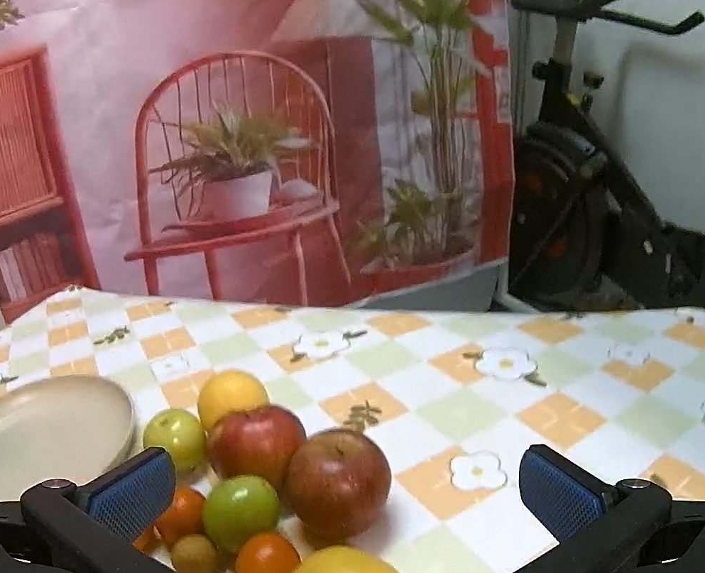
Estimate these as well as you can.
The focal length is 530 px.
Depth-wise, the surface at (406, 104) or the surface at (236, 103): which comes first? The surface at (236, 103).
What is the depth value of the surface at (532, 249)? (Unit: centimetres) 142.2 centimetres.
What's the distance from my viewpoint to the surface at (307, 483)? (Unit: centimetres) 27.9 centimetres.
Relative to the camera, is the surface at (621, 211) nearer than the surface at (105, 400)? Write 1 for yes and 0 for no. 0
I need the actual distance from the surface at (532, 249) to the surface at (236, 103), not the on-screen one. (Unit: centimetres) 89.0 centimetres.
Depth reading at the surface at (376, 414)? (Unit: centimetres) 41.1 centimetres.
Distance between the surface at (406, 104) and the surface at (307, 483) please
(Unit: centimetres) 101.4 centimetres.
